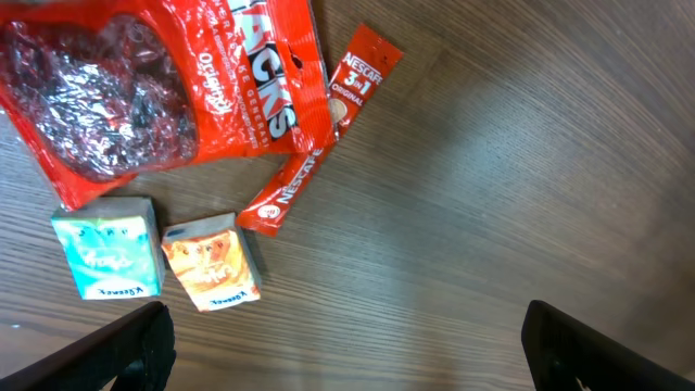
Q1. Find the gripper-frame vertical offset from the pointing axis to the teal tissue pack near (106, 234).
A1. 1.7 inches down

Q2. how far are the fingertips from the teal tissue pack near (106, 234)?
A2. 7.6 inches

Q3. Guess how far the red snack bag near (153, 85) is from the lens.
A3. 6.5 inches

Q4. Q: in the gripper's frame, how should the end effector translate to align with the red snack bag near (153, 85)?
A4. 3.6 inches to the left, then 1.8 inches up

